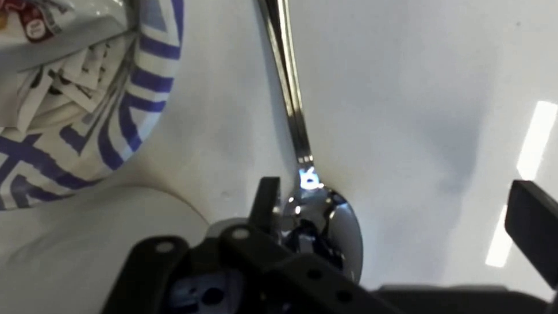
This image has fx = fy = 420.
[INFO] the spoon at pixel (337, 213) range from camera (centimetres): 18
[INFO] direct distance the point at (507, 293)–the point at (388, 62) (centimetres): 10
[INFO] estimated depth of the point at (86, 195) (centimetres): 19
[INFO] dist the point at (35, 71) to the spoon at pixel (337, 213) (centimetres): 13
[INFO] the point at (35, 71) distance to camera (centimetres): 17
